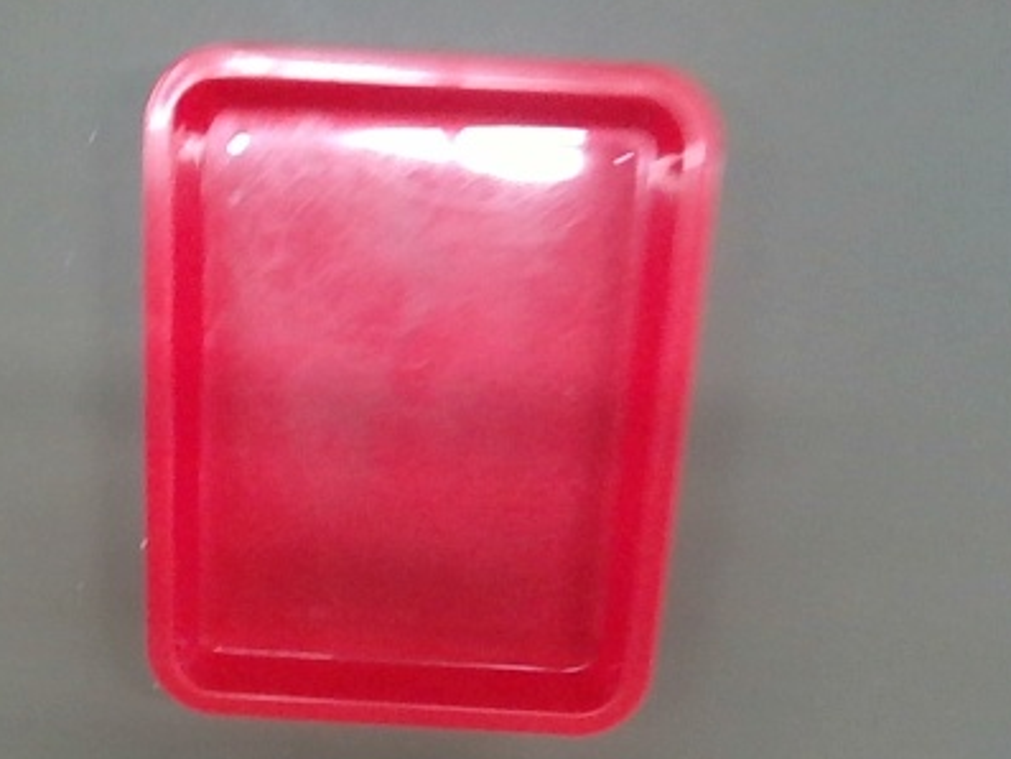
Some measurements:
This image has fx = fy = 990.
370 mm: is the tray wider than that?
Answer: no
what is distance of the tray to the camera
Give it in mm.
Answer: 510 mm
